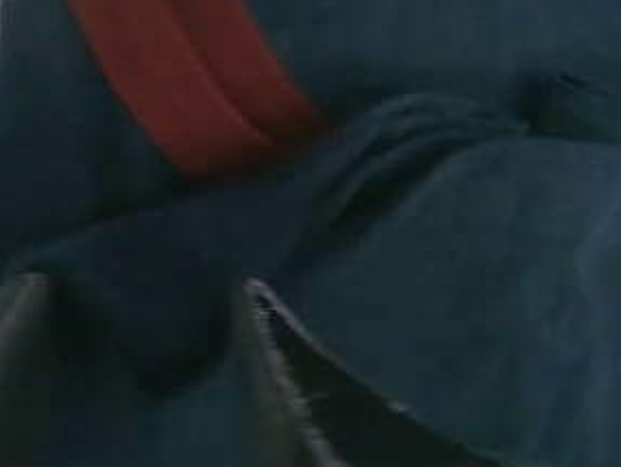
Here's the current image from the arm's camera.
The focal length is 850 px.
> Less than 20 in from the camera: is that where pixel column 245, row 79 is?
Yes
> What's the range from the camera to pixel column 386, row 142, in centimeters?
Seen from the camera, pixel column 386, row 142 lies at a depth of 19.7 cm.
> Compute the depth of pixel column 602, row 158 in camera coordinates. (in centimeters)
Pixel column 602, row 158 has a depth from the camera of 23.0 cm.
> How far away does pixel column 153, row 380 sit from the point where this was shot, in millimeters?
The distance from the camera to pixel column 153, row 380 is 176 mm.
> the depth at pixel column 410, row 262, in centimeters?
The distance from the camera to pixel column 410, row 262 is 20.4 cm.
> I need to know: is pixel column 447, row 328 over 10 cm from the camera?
Yes
